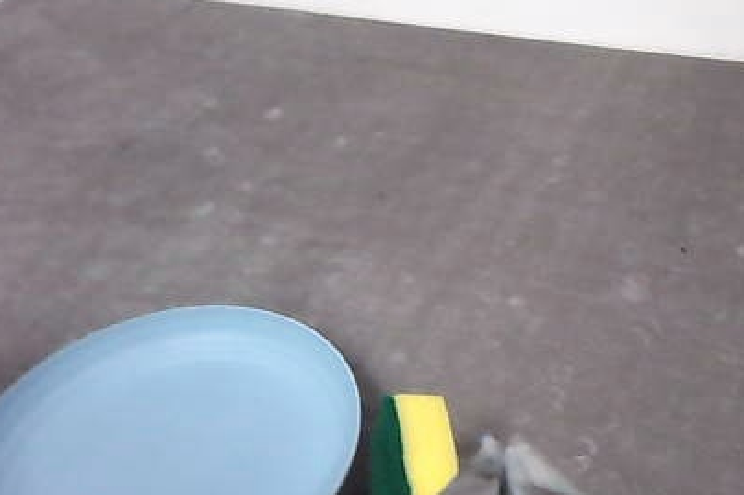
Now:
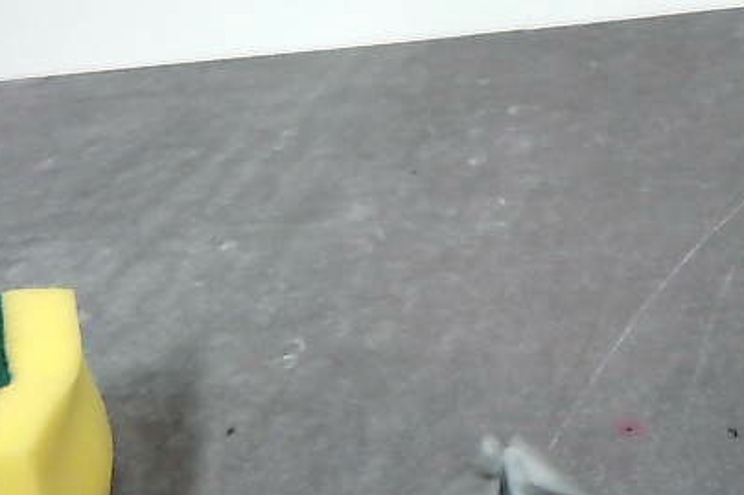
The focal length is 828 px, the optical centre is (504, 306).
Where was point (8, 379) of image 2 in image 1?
[408, 492]
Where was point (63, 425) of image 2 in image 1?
out of view
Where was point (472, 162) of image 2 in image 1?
[742, 252]
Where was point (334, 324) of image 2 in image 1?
[620, 430]
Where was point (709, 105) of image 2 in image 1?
out of view
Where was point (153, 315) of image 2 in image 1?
[460, 372]
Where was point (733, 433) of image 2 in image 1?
out of view
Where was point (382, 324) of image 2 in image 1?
[664, 443]
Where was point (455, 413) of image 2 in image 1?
out of view
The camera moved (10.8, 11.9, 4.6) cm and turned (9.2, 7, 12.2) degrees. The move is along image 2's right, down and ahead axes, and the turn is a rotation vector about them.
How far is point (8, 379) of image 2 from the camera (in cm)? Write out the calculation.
In image 1: (408, 492)
Lens distortion: small
Without the rotation = (408, 492) rotated by (-9.2, -7, -12.2) degrees = (356, 672)
Disparity in x = 356 − 8 = 348 px
Pixels from centre = 356 − 504 = -148 px
Depth = (focal length × move right − pixels from centre × move ahead) / disparity = (828 × 10.8 − (-148) × 4.6) / 348 = (8942.4 − (-680.8)) / 348 = 9623.2 / 348 = 27.7 cm
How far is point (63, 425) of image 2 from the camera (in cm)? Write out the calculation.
In image 1: out of view, so can't triangulate
Depth by eye ≈ 26.8 cm
